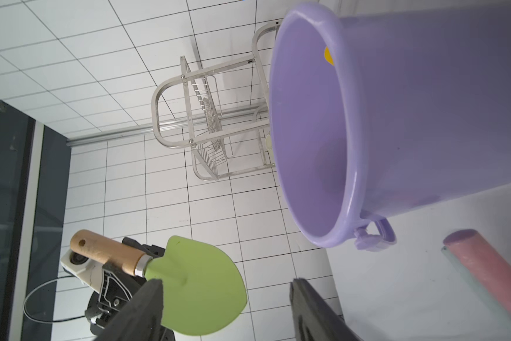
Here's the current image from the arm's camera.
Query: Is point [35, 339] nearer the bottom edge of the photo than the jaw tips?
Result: Yes.
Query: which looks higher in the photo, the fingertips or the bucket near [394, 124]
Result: The bucket near [394, 124].
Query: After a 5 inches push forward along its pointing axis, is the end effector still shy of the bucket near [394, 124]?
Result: No.
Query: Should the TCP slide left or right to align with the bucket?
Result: Right.
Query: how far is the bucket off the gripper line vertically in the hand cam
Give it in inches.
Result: Up 2.4 inches.
